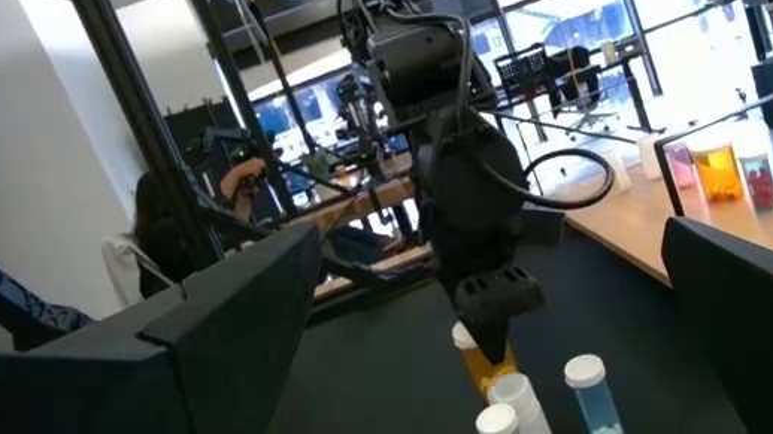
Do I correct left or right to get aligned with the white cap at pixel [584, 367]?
To grasp the white cap at pixel [584, 367], the jaws have to slide right.
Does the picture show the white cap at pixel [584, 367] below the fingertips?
Yes.
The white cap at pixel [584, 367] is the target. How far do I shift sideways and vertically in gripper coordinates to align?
The in-plane displacement from the gripper axis to the white cap at pixel [584, 367] amounts to 7.5cm right and 18.8cm down.
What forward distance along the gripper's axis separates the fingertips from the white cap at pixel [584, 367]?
The remaining forward travel before the fingers are even with the white cap at pixel [584, 367] is 16.4cm.
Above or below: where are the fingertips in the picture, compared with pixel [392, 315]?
In the picture, the fingertips are above pixel [392, 315].
